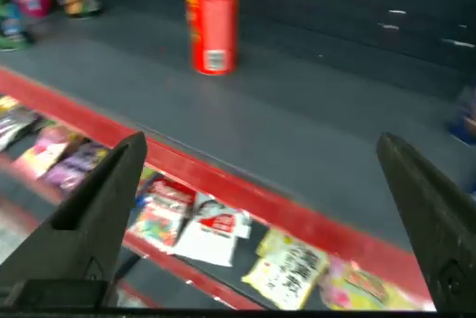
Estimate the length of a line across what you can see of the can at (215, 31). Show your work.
Physical size ≈ 6.8 cm
Opposite edges: (189, 31), (235, 31)
Size in pixels = 235 - 189 = 46 px
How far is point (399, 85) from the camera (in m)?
0.49
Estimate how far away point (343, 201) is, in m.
0.33
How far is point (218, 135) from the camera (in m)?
0.39
